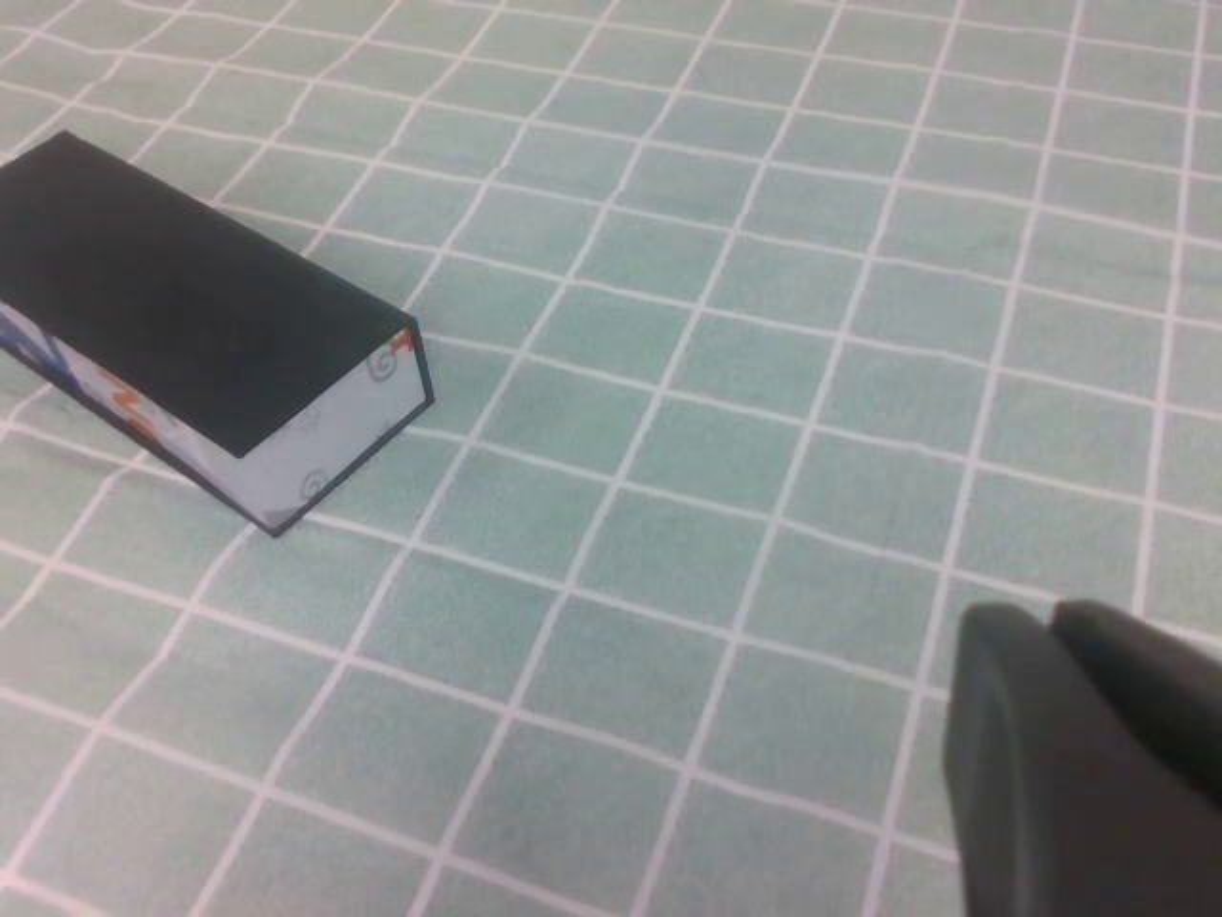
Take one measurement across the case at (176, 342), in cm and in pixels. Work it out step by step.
Actual size: about 7.6 cm
Edge pixels: (116, 429), (253, 231)
Apparent size = sqrt((253 - 116)^2 + (429 - 231)^2) = 241 px
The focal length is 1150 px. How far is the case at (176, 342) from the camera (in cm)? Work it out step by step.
Distance from the camera = focal length * actual size / apparent size = 1150 * 7.6 / 241 = 36.3 cm
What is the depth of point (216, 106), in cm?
48.8
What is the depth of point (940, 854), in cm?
27.4
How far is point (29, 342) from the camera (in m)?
0.37
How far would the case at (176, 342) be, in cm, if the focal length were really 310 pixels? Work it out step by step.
Distance from the camera = focal length * actual size / apparent size = 310 * 7.6 / 241 = 9.8 cm
